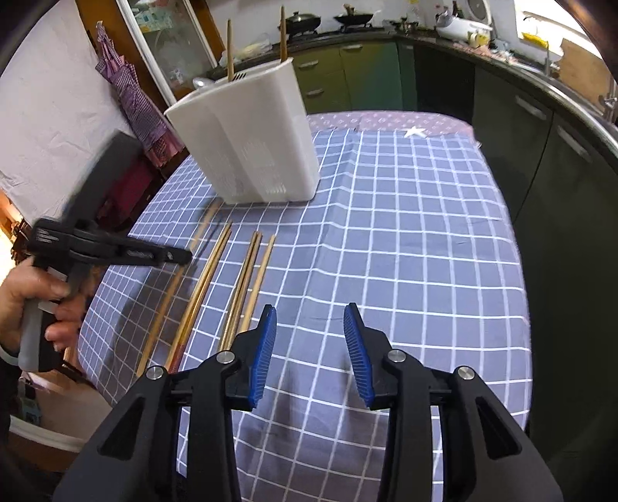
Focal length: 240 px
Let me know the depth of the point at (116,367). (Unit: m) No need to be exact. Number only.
0.21
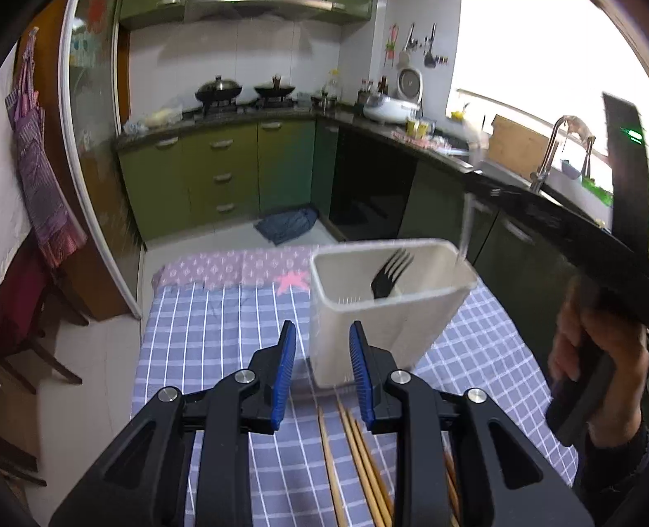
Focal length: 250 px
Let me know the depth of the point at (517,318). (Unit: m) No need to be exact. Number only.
0.68
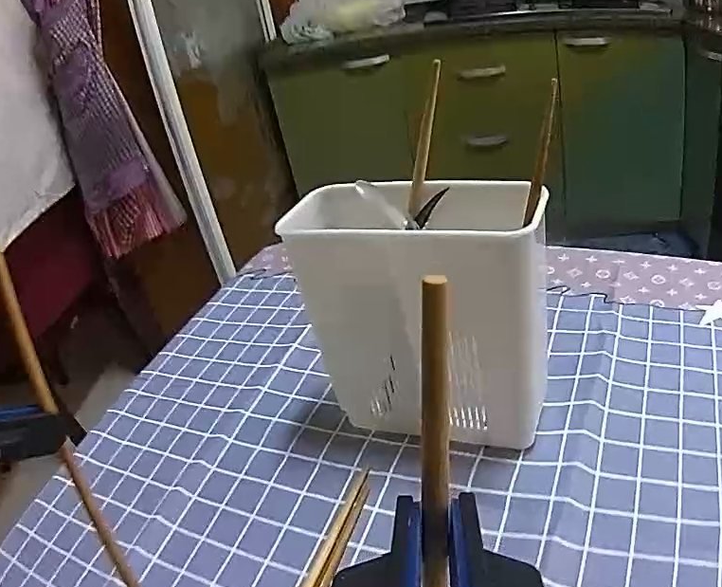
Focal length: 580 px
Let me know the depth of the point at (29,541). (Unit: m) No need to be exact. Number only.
0.37
